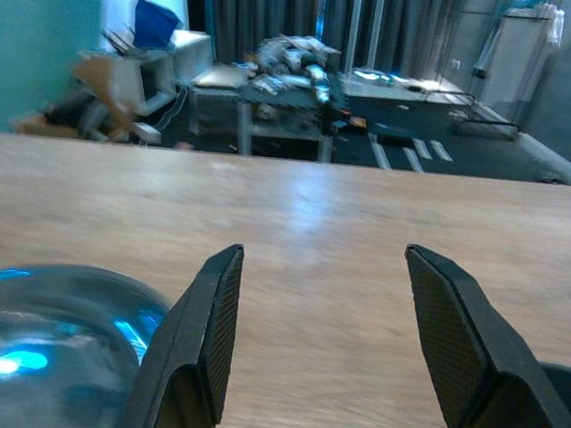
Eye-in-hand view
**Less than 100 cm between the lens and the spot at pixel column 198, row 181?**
yes

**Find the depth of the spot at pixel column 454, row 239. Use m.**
about 0.358 m

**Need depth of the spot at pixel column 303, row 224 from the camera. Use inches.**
about 14.4 in

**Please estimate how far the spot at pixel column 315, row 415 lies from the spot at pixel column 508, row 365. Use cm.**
about 15.8 cm

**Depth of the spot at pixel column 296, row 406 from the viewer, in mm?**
about 200 mm

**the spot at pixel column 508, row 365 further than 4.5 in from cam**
no

